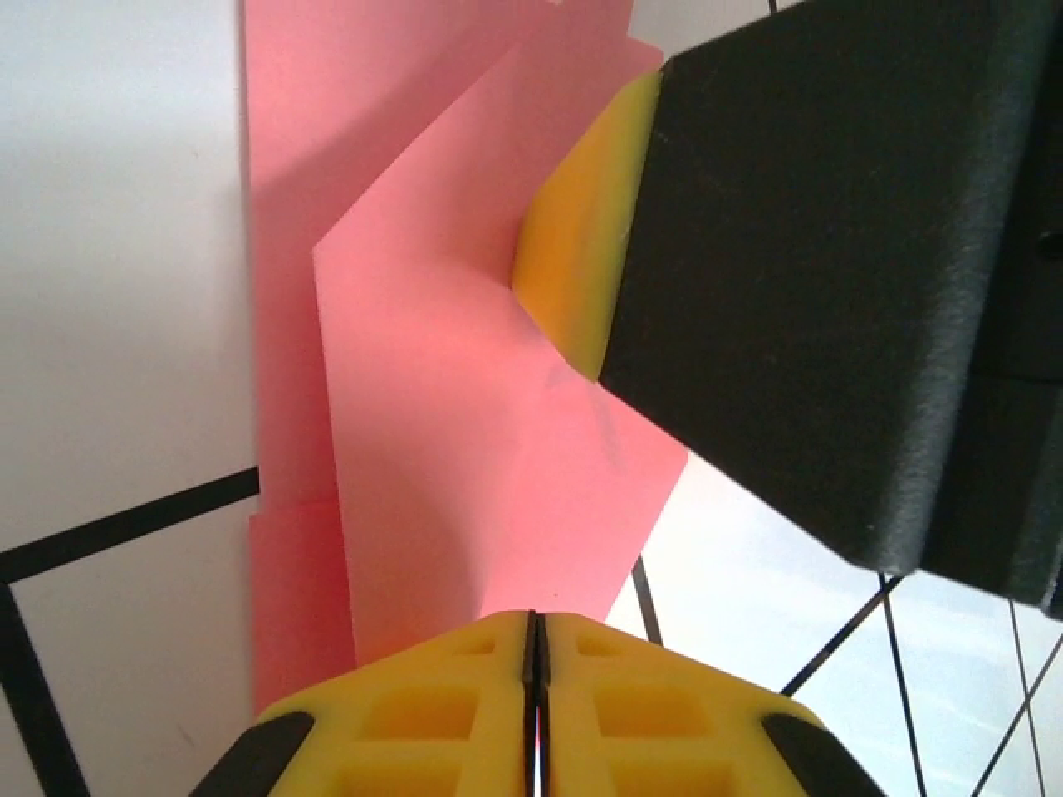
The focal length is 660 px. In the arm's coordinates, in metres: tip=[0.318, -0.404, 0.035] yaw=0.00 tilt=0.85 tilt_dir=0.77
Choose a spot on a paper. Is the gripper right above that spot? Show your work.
Paper: at (449, 430)
Spot straight below the gripper: (449, 611)
Error right in the image ~ -0.001 m
Error up in the image ~ 0.031 m
Image right, in the arm's axes = (cos(yaw), sin(yaw)) = (cos(0.00), sin(0.00)) = (1.000, 0.000)
Image up, in the arm's axes = (-sin(yaw), cos(yaw)) = (0.000, 1.000)
Move = error right * image right + error up * image up = -0.001 * (1.000, 0.000) + 0.031 * (0.000, 1.000) = (-0.001, 0.031) m
New position = tip + move = (0.318, -0.404) + (-0.001, 0.031) = (0.317, -0.373) m
Length of the move = sqrt((-0.001)**2 + 0.031**2) = 0.031 m
Lined up (within 0.02 m)? 0.031 >= 0.02, so no
